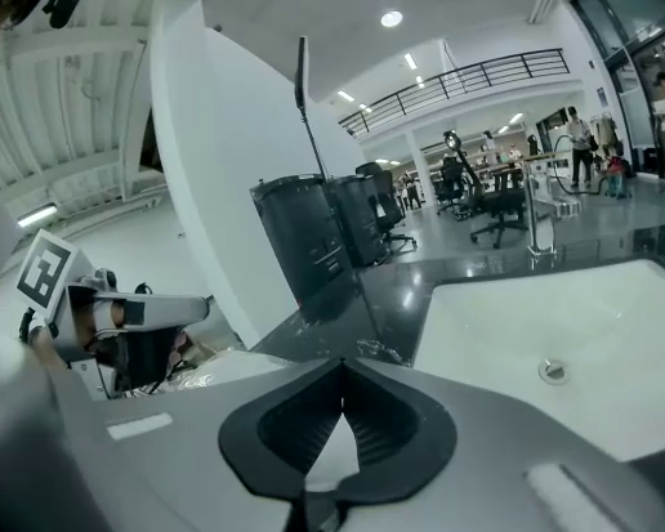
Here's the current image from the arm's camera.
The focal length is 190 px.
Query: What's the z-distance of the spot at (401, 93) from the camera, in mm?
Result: 4513 mm.
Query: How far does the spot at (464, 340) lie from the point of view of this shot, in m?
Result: 0.200 m.
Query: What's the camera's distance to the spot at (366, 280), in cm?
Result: 46.4 cm.
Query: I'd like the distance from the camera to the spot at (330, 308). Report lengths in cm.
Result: 39.0 cm.
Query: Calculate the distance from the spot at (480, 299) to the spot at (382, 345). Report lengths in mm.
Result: 172 mm.
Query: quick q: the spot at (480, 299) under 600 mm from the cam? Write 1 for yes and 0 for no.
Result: 1
